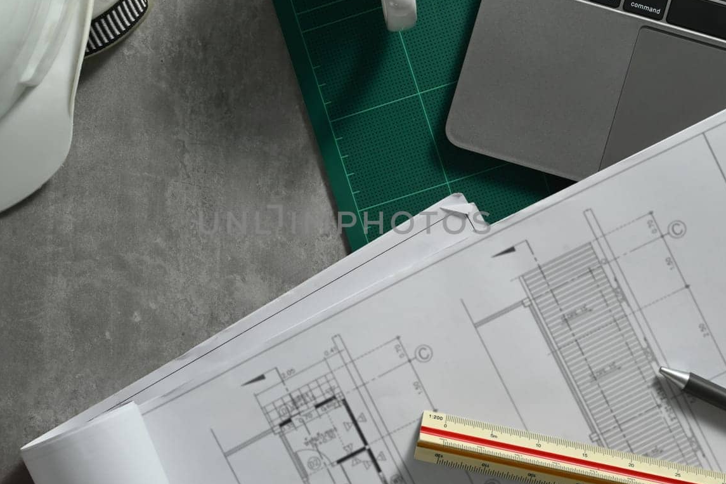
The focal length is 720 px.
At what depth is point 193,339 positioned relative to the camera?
2.03 ft

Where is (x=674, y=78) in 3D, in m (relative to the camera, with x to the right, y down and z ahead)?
(0.25, -0.13, 0.58)

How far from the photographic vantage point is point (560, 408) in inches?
22.3

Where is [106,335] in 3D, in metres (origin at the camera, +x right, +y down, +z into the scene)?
(-0.22, 0.08, 0.62)

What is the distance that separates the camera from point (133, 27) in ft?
1.98

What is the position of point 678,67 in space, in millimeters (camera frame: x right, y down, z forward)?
(252, -140, 582)

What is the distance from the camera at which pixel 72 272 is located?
62 centimetres

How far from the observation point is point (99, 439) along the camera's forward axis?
526 mm

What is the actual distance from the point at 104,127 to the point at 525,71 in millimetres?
358

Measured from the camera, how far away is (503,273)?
57cm

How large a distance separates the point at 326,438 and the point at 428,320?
0.12 m

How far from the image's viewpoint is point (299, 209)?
62 centimetres

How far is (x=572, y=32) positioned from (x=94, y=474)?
1.63ft

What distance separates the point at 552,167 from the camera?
589mm

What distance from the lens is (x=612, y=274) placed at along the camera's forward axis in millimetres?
569

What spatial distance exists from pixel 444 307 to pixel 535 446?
0.12 meters

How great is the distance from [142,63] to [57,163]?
0.11 m

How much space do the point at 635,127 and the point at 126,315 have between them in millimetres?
451
